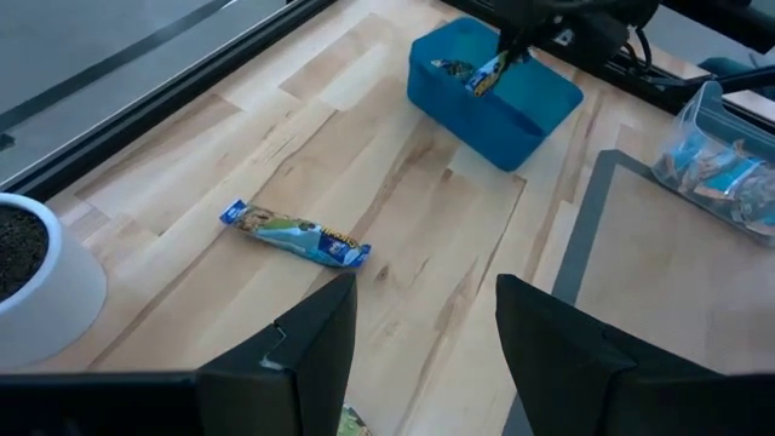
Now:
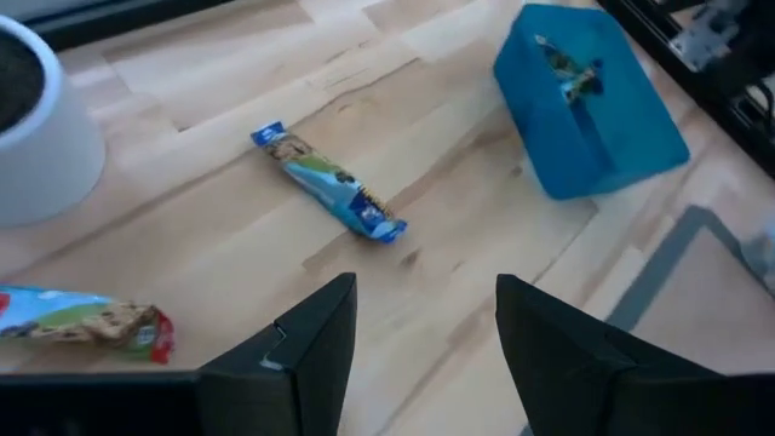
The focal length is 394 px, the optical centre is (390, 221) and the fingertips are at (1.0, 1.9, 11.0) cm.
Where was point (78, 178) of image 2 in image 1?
[88, 301]
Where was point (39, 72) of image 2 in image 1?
[40, 225]
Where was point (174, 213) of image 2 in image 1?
[176, 303]
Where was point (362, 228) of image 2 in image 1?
[335, 261]
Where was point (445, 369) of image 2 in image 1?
[439, 353]
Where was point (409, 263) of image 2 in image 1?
[383, 276]
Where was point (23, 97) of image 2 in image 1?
[33, 249]
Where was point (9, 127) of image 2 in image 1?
[30, 277]
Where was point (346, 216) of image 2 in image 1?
[318, 256]
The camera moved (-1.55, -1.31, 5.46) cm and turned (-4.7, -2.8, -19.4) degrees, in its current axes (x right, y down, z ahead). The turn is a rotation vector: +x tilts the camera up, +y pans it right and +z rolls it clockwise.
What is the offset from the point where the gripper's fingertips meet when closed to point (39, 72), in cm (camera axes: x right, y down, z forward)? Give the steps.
In image 1: (40, 225)
Lens distortion: small
With the camera's turn undone = (40, 225) rotated by (4.7, 2.8, 19.4) degrees = (91, 83)
Disparity in x = 91 − 39 = 52 px
Pixels from centre = 91 − 390 = -299 px
Depth = (focal length × move right − pixels from centre × move ahead) / disparity = (394 × (-1.55) − (-299) × 5.46) / 52 = (-610.7 − (-1632.54)) / 52 = 1021.84 / 52 = 19.7 cm
Right of the camera ≈ -17.8 cm
Down from the camera ≈ -7.6 cm
From the fingertips = (right, down, depth) − fingertips = (-17.8, -7.6, 19.7) − (1.0, 1.9, 11.0) = (-18.8, -9.5, 8.7) cm
Between the fingers? no
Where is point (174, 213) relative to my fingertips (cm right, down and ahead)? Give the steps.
In image 1: (176, 303)
Lens distortion: small
With the camera's turn undone = (176, 303) rotated by (4.7, 2.8, 19.4) degrees = (192, 199)
Disparity in x = 192 − 174 = 18 px
Pixels from centre = 192 − 390 = -198 px
Depth = (focal length × move right − pixels from centre × move ahead) / disparity = (394 × (-1.55) − (-198) × 5.46) / 18 = (-610.7 − (-1081.08)) / 18 = 470.38 / 18 = 26.1 cm
Right of the camera ≈ -14.5 cm
Down from the camera ≈ -0.5 cm
From the fingertips = (right, down, depth) − fingertips = (-14.5, -0.5, 26.1) − (1.0, 1.9, 11.0) = (-15.5, -2.4, 15.1) cm
Between the fingers? no
